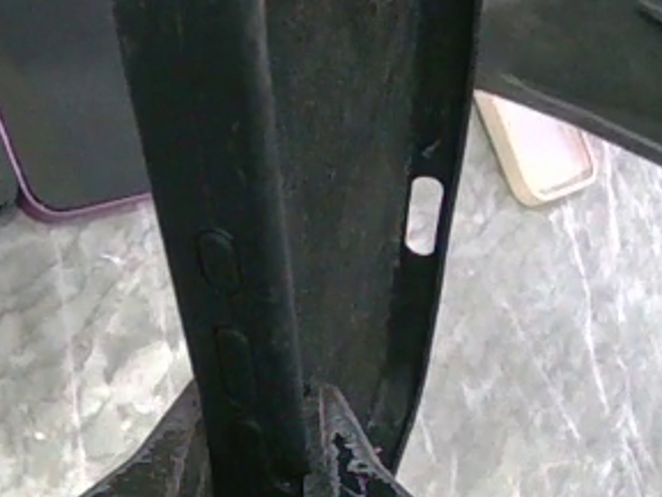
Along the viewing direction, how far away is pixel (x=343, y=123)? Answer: 11.2 cm
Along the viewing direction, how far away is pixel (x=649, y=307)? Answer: 55.7 cm
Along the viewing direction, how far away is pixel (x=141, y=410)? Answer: 30.4 cm
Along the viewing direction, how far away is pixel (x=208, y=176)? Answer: 7.2 cm
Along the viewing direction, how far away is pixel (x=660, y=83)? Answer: 17.8 cm
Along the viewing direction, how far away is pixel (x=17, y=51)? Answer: 30.9 cm
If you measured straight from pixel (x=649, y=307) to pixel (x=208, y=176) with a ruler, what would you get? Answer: 52.1 cm
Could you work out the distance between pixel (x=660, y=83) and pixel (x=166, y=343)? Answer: 19.1 cm
